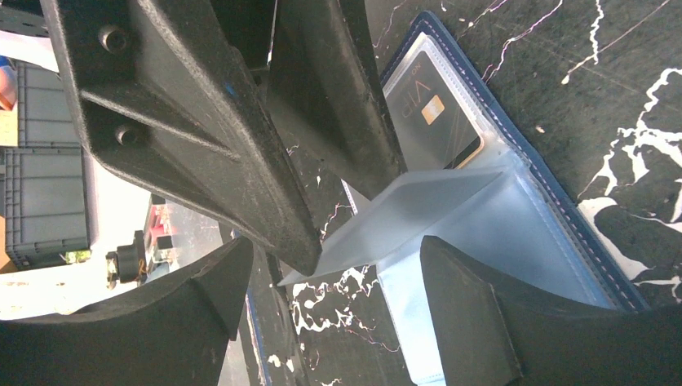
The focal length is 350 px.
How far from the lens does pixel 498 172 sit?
0.438 ft

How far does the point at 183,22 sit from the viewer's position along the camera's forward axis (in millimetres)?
78

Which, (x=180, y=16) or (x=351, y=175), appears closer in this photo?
(x=180, y=16)

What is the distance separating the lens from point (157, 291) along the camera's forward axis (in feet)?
0.28

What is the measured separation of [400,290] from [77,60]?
0.16 meters

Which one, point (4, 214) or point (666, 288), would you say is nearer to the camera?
point (666, 288)

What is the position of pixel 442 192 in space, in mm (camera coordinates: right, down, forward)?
(37, 0, 128)

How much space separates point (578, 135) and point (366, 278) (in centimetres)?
13.7

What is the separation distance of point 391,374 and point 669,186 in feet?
0.52

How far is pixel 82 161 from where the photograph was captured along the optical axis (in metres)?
2.10

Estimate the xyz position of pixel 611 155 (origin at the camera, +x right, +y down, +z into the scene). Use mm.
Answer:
(84, -12, 109)

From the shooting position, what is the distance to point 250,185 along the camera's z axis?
9.3 centimetres

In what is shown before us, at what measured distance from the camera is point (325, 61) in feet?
0.39

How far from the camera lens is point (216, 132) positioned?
0.305ft

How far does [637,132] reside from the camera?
0.10 metres

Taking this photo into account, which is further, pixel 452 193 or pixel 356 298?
pixel 356 298

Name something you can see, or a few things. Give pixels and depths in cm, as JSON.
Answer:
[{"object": "pocket", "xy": [435, 120], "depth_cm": 16.1}]

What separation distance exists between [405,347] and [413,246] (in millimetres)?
56
